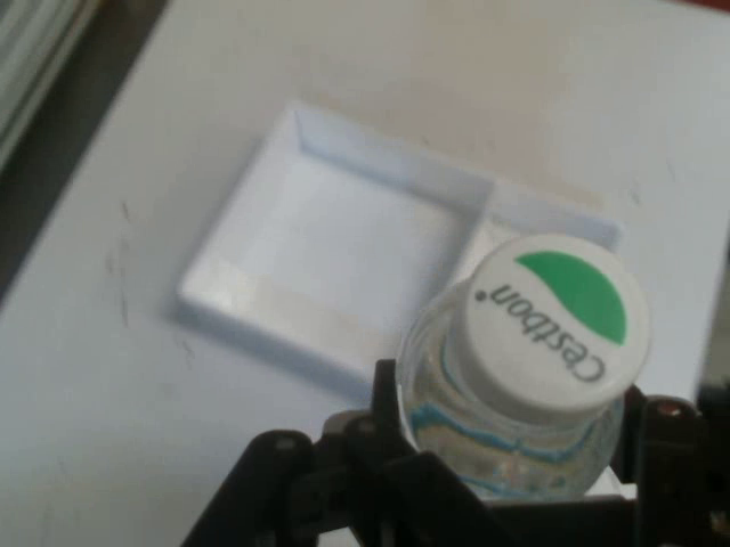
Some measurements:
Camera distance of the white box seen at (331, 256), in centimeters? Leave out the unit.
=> 63.7
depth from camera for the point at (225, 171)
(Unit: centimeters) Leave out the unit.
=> 67.0
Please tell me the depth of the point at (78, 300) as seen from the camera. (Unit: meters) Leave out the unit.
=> 0.611
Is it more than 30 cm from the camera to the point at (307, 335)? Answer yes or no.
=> Yes
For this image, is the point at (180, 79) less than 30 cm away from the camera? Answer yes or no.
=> No
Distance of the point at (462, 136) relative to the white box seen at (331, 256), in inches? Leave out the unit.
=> 7.2
